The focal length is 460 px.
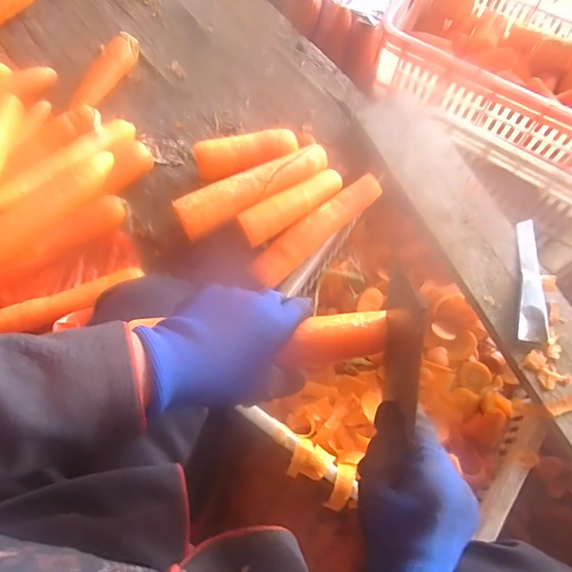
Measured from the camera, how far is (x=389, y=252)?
28.15 inches

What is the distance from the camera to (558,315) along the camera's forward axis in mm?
552

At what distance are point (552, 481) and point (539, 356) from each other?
1.235 feet

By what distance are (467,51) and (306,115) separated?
0.449 meters

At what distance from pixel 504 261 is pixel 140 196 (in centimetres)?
47.8

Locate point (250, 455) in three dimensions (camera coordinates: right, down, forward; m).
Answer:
(-0.055, 0.263, 0.714)

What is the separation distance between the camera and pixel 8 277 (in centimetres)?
55.7

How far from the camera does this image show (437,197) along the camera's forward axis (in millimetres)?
608

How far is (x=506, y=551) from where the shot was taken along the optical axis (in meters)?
0.385

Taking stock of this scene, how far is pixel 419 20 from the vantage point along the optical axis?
0.960 meters

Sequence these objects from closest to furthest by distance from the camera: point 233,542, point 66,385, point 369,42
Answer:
point 66,385 < point 233,542 < point 369,42

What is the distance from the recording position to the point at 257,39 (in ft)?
2.396

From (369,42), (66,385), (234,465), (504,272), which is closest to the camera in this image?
(66,385)

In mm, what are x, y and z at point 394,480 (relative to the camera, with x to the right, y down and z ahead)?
(75, 134, 318)

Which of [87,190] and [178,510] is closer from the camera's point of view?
[178,510]

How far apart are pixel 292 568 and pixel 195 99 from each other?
61.6 cm

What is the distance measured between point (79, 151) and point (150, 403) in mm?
426

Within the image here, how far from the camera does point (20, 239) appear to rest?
54.6cm

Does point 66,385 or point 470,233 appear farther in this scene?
point 470,233

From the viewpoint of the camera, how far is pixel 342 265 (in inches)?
27.53

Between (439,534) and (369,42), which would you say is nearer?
(439,534)

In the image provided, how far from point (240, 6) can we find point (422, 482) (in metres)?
0.755

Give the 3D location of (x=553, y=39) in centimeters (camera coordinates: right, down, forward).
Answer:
(52.0, -48.0, 89.7)
